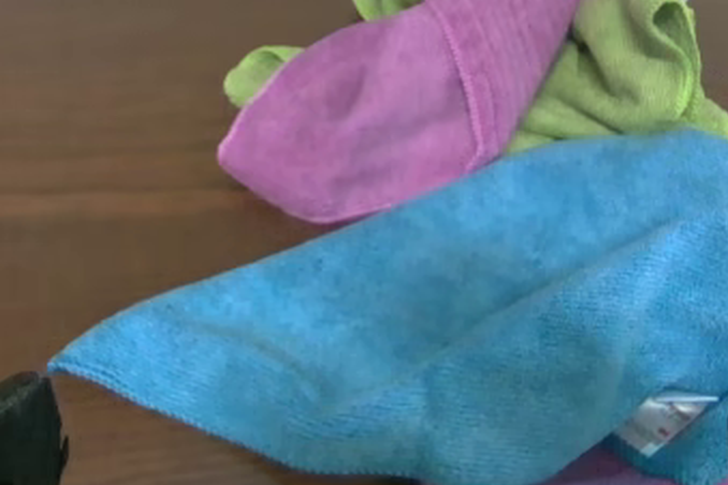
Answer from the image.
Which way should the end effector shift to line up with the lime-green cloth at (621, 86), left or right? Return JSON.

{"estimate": "right"}

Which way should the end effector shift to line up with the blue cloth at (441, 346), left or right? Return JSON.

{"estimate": "right"}

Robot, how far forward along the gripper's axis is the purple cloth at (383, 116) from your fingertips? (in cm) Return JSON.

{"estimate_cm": 22.2}

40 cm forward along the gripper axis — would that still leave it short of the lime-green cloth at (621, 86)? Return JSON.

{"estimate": false}

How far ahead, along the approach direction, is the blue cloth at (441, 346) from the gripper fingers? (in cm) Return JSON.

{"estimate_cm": 13.4}

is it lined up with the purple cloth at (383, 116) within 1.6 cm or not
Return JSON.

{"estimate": false}

